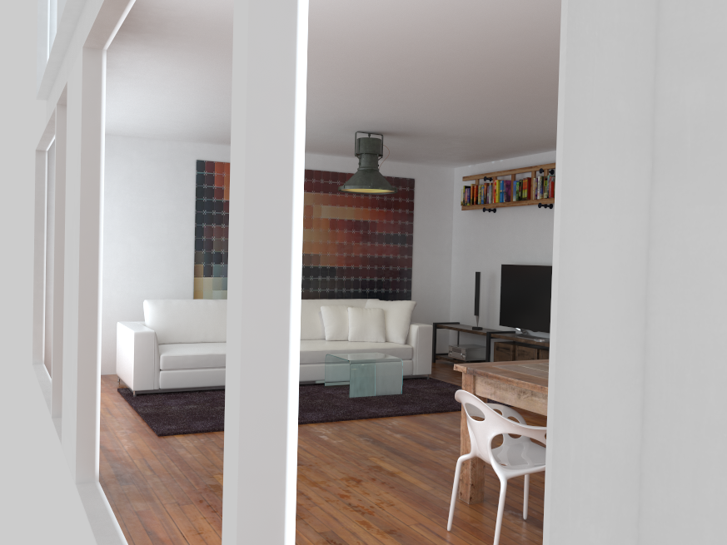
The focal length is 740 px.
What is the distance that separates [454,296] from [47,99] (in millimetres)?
5254

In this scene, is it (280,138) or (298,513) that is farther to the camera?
(298,513)

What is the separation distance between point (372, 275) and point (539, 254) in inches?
82.7

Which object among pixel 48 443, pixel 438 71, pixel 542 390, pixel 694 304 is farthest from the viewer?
pixel 48 443

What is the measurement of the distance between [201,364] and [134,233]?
192 cm

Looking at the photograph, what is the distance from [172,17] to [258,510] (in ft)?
10.4

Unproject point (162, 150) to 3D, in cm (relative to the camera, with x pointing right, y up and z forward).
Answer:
(-215, 131, 796)

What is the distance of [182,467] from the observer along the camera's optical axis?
447 cm

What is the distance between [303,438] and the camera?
5.26m

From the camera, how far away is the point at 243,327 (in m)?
1.25

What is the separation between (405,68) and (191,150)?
13.2 ft

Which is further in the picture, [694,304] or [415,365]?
[415,365]

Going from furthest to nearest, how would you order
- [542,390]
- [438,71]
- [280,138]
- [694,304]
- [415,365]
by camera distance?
[415,365] > [438,71] > [542,390] > [280,138] > [694,304]

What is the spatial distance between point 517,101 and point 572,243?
5.27 meters

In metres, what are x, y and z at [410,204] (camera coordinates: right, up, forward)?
(0.60, 0.86, 9.34)

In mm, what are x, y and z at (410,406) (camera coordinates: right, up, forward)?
(413, -1163, 6390)

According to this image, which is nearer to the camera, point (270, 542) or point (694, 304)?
point (694, 304)

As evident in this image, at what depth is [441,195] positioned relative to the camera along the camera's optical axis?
9558mm

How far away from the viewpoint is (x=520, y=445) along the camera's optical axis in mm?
3569

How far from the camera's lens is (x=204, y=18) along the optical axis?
3834 millimetres

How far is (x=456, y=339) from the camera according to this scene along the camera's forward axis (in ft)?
31.2

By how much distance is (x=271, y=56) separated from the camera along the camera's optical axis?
125 cm

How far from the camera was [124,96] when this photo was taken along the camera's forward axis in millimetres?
5797
